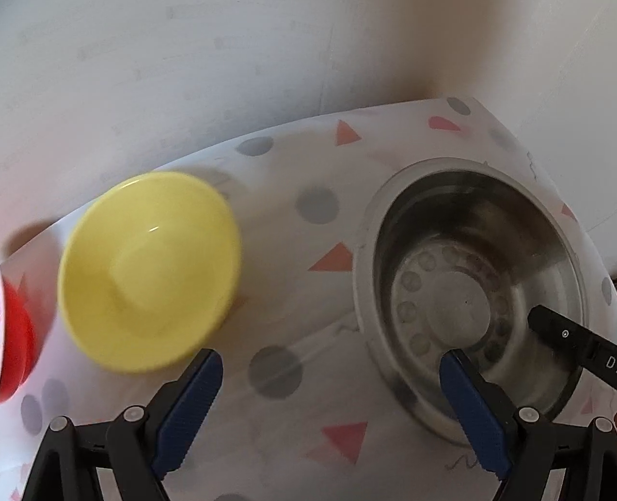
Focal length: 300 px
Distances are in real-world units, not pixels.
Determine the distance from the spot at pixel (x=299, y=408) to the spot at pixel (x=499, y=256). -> Around 17.7 cm.
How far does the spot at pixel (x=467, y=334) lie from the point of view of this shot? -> Around 17.7 cm.
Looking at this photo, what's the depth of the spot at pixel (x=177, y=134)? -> Around 21.0 cm.
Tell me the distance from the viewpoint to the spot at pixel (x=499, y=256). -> Around 18.9 cm.
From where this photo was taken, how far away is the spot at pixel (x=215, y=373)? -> Around 10.0 cm.
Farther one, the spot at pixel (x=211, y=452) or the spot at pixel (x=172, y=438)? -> The spot at pixel (x=211, y=452).
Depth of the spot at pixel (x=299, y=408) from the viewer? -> Around 15.5 cm.
